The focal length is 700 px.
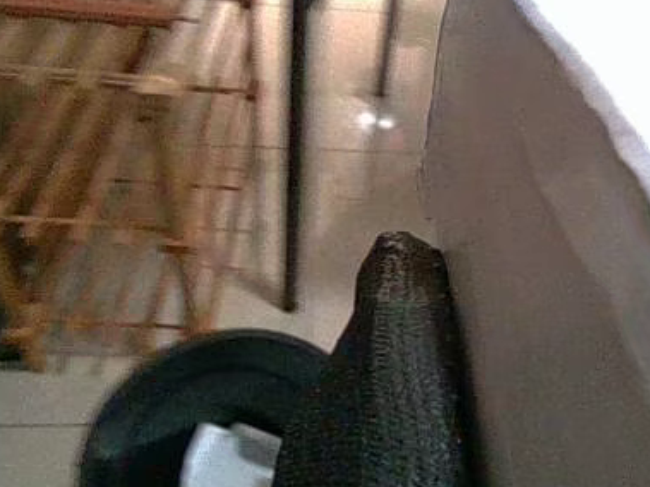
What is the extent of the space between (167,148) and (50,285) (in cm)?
36.8

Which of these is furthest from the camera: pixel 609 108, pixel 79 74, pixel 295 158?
pixel 295 158

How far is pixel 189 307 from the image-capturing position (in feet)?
2.581

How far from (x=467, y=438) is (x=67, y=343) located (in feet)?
2.982

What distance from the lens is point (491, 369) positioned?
66 millimetres

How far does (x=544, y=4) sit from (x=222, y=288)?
0.931 meters

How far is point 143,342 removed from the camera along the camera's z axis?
908 mm

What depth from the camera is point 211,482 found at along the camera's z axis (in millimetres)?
701

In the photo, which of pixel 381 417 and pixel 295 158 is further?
pixel 295 158

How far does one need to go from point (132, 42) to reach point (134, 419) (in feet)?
1.105

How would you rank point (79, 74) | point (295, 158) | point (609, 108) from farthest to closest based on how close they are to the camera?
1. point (295, 158)
2. point (79, 74)
3. point (609, 108)

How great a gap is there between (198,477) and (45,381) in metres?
0.282

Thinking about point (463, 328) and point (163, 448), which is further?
point (163, 448)

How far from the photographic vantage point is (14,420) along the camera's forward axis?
0.846 meters

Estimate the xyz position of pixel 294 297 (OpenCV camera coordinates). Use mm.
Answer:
(-40, 71, 936)

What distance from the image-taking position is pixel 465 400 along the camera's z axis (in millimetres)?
70

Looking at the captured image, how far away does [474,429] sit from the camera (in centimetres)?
6.8

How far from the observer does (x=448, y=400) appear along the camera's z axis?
0.064 metres

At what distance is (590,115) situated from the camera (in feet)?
0.191

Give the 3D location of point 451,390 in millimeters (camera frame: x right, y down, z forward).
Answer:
(12, 14, 66)

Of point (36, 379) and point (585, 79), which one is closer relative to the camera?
point (585, 79)

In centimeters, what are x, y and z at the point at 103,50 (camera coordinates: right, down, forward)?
(-18.7, -16.4, 60.4)

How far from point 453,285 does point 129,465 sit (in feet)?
2.067
